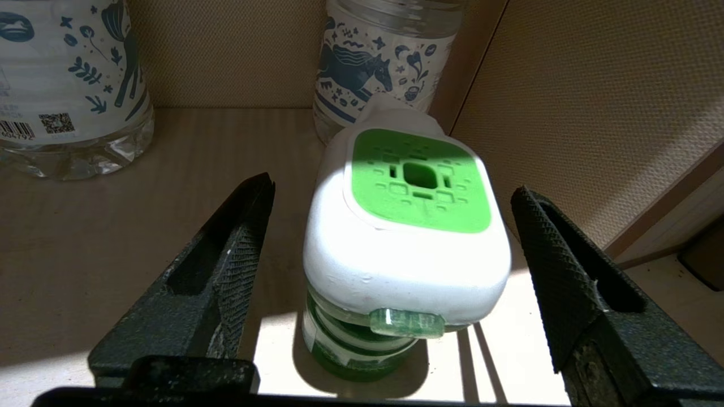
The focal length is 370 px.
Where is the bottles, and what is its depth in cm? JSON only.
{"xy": [373, 62], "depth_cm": 17.1}
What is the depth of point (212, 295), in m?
0.073
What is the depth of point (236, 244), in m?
0.085
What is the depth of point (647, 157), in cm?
13.5
